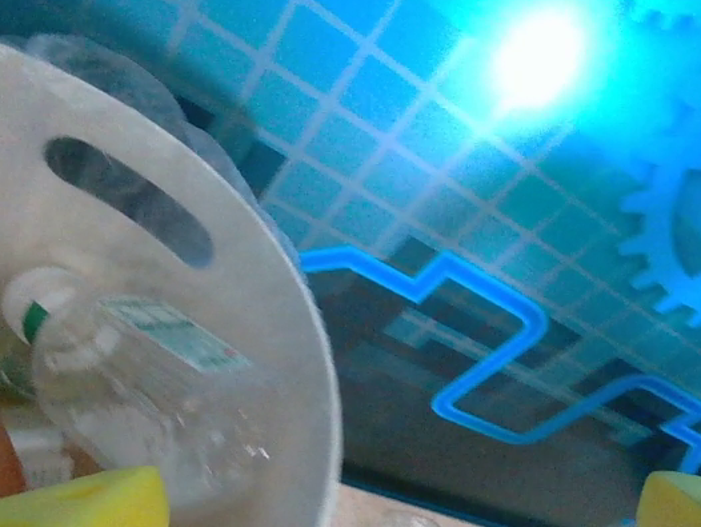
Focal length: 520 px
To avoid the bin seen at column 281, row 386, the gripper should sidestep right.
direction to move the bin seen at column 281, row 386 to reach the green cap seen at column 141, row 386, left or right: left
